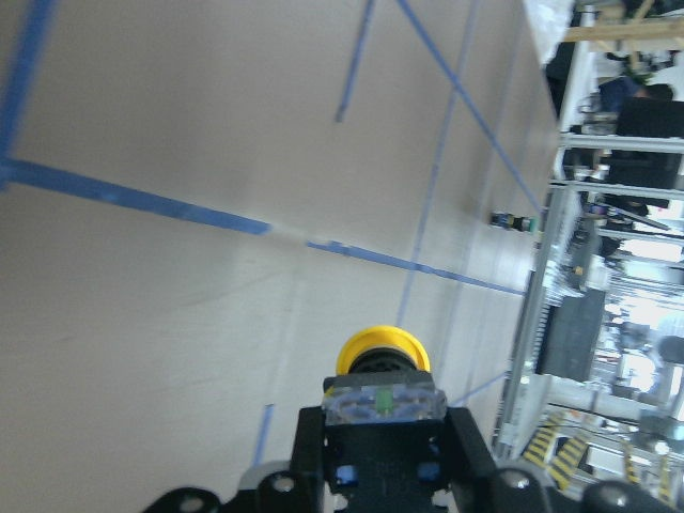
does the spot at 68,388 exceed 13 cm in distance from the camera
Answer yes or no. yes
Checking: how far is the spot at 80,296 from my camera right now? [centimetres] 24.3 cm, roughly.
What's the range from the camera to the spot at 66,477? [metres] 0.253 m, roughly.
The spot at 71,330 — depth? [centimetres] The depth is 24.2 cm.
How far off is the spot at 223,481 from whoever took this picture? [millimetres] The depth is 364 mm.
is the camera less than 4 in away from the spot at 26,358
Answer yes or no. no
